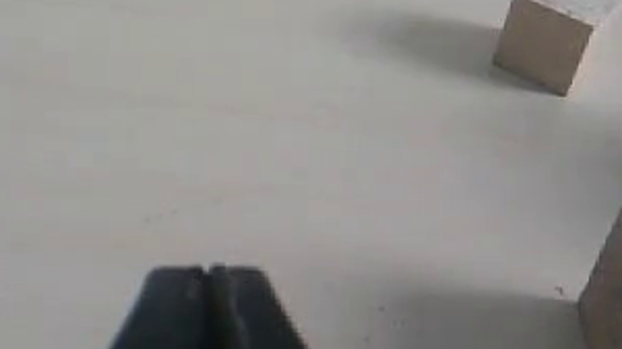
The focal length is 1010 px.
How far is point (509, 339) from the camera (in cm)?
35.3
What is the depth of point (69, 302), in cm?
34.5
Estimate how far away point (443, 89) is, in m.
0.47
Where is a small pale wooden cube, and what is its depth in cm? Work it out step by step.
Location: (561, 13)
Edge pixels: (512, 9), (587, 46)
Apparent size = √((587 − 512)² + (46 − 9)²) = 84 px
Physical size ≈ 3.7 cm
Depth = focal length × physical size ÷ apparent size = 1010 × 3.7 ÷ 84 = 44.5 cm
